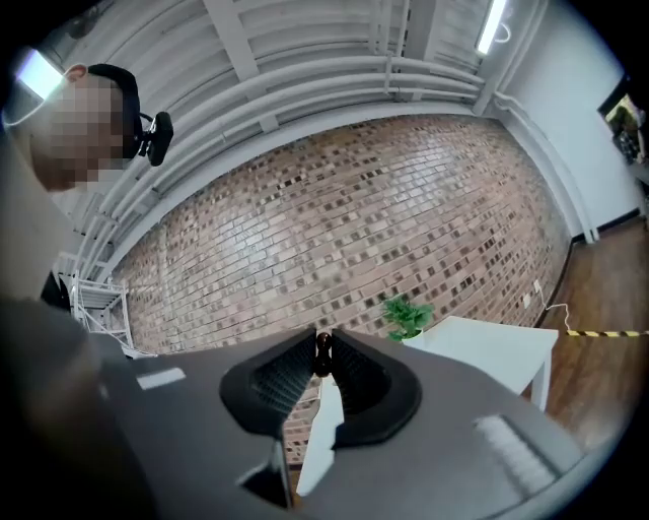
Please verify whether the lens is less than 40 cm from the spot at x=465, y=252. No.
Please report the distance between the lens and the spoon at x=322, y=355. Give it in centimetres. 10.0 cm.
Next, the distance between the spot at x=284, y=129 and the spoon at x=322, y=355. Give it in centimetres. 162.0 cm.
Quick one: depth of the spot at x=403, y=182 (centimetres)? 91.4 cm.
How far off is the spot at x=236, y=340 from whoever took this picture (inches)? 30.3 in.
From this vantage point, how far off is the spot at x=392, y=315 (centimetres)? 65.2 cm.
